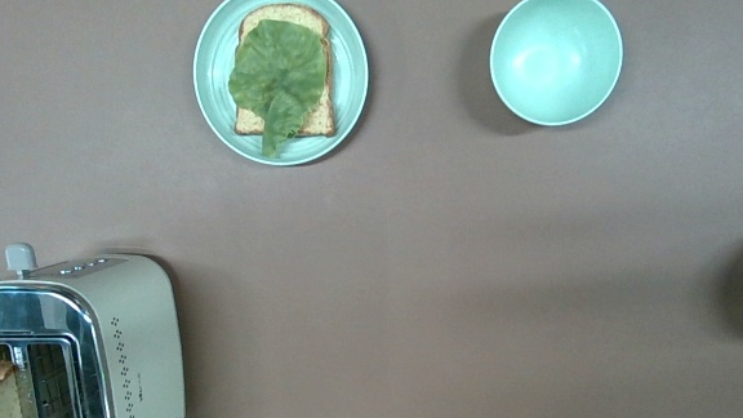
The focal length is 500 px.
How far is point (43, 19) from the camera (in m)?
0.585
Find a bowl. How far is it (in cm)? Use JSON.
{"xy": [557, 44], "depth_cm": 54.7}
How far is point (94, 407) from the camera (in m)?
0.480
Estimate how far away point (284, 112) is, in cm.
55.3
